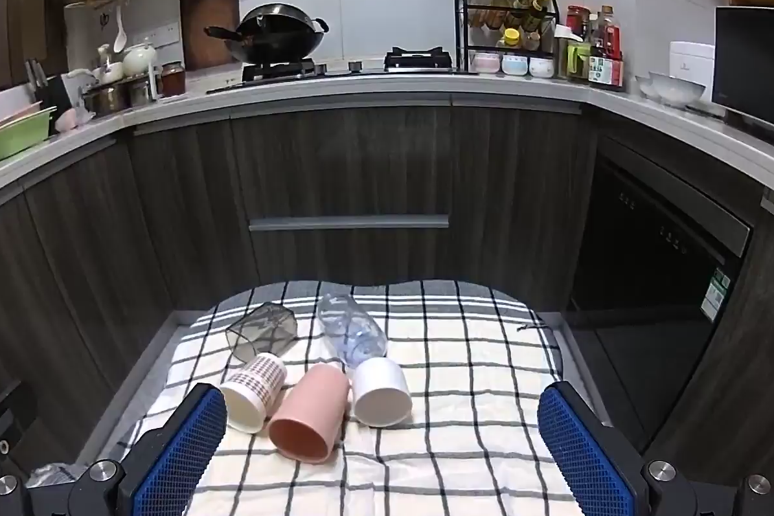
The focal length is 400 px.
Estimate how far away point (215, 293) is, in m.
1.319
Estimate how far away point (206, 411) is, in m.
0.098
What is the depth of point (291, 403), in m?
0.418
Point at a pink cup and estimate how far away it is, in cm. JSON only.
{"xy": [298, 436], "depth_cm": 42.7}
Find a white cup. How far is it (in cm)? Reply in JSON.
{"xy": [381, 395], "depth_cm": 44.0}
